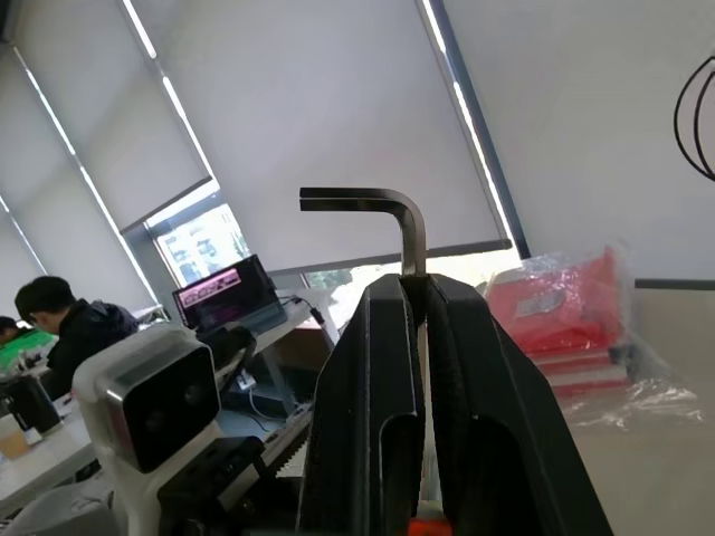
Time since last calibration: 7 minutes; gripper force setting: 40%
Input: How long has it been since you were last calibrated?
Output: It has been 7 minutes since my last calibration.
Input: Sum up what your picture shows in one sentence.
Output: It shows a bent metal hex key gripped between two black fingers, in a tilted view of a workspace with desks, a laptop and large covered windows.
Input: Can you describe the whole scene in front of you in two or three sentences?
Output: My black gripper fingers are holding an L-shaped metal hex key upright in a room with tall windows covered by pale blinds. A red item in clear plastic is on the right, and a white device with a dark, glossy front is on the left. Farther back there are desks, an open laptop and a dark-haired person in dark clothing.
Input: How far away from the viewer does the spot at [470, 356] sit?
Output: About 67 millimeters.
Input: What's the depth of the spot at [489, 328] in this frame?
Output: About 73 millimeters.
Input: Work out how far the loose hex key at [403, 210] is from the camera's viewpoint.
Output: About 104 millimeters.
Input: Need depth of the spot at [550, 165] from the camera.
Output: About 888 millimeters.
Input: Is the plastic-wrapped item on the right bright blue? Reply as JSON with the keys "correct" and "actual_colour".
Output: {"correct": false, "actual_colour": "red"}
